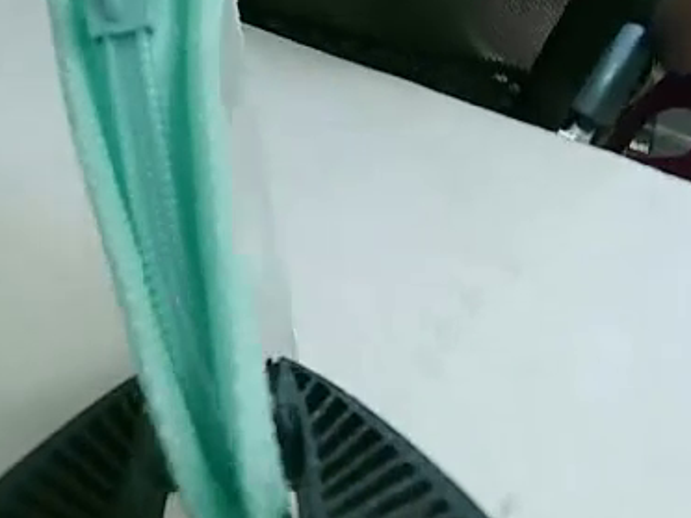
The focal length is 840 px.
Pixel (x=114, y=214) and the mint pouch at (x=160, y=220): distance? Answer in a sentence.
I get 0.6 centimeters.
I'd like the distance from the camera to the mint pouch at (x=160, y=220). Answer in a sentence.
It's about 9.9 centimeters away.
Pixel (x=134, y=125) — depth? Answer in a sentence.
That's 9.5 centimeters.
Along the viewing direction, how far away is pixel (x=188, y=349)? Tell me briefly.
10.4 centimeters from the camera.
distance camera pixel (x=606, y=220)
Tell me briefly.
39.9 centimeters.
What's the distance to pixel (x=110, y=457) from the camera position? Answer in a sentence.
Pixel (x=110, y=457) sits about 10.3 centimeters away.
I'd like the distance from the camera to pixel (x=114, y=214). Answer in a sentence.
The camera is 9.8 centimeters from pixel (x=114, y=214).
